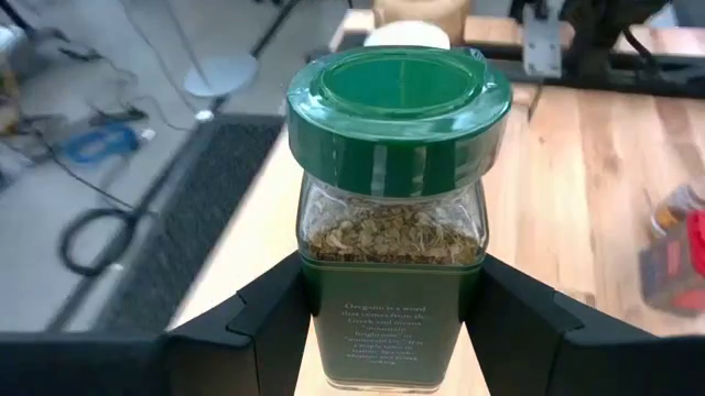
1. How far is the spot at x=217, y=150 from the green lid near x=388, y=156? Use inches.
31.2 in
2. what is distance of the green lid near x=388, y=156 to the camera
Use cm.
5.6 cm
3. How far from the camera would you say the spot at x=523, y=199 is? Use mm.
424 mm
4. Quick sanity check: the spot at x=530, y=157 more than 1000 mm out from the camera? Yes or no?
No
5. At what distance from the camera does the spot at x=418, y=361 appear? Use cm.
9.7 cm
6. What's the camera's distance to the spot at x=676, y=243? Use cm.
31.7 cm
